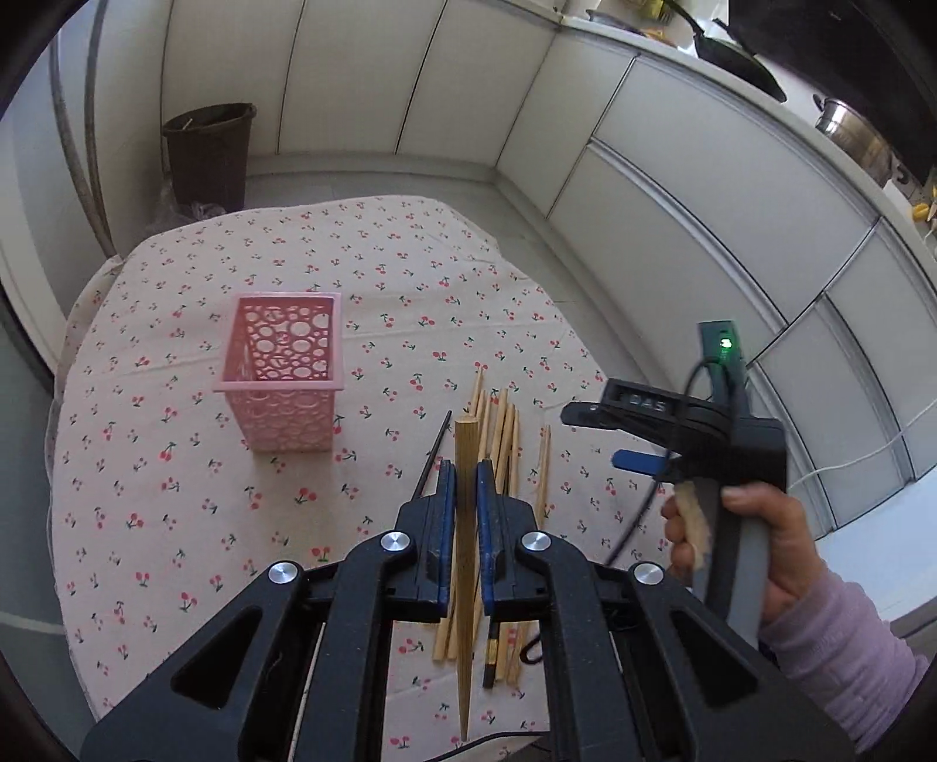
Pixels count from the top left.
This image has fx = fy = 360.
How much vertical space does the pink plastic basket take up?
I'd say 4.0 inches.
